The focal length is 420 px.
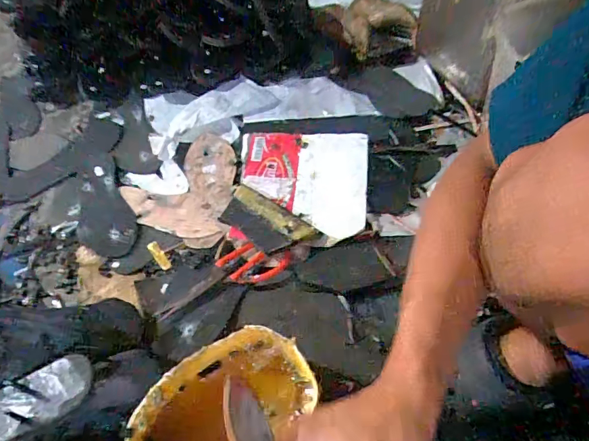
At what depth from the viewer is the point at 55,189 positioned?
0.709 m

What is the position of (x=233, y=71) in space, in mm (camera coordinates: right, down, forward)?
(-124, -301, 845)

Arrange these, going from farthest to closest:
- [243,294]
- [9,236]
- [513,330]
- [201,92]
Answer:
[201,92] > [9,236] > [243,294] > [513,330]

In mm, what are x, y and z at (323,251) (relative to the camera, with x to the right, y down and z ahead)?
(41, 45, 616)

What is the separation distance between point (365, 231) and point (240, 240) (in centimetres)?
18.7

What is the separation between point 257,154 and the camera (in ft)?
2.392

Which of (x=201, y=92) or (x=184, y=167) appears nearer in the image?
(x=184, y=167)

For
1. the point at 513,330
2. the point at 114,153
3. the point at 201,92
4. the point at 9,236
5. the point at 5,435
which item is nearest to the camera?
the point at 513,330

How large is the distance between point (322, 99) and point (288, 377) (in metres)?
0.553

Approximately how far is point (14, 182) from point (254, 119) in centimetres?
44.6

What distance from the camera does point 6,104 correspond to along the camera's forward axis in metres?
0.815

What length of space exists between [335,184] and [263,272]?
0.654ft

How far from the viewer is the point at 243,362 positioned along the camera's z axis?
474mm

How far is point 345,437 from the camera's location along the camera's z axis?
0.244 meters

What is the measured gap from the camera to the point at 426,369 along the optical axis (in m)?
0.271

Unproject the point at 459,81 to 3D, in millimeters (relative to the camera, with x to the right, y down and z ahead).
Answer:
(304, -258, 806)

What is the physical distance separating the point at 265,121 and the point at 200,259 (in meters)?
0.309

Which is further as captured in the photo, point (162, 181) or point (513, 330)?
point (162, 181)

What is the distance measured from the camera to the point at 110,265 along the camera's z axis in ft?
2.056

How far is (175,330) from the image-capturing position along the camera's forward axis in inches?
21.46

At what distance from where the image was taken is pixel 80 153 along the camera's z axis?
76.2 cm

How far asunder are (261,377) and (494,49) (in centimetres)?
62.3
